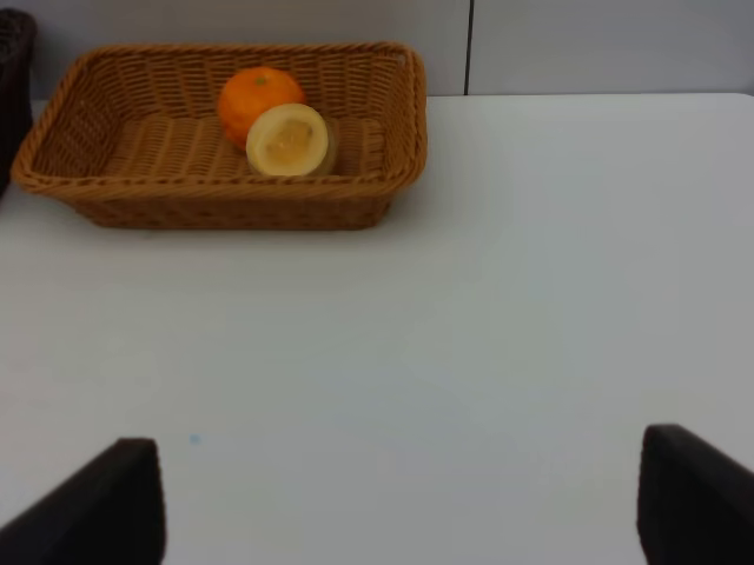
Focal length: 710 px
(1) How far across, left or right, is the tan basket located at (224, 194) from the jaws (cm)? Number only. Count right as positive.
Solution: -10.4
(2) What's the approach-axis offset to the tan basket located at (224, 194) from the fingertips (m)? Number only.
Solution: 0.361
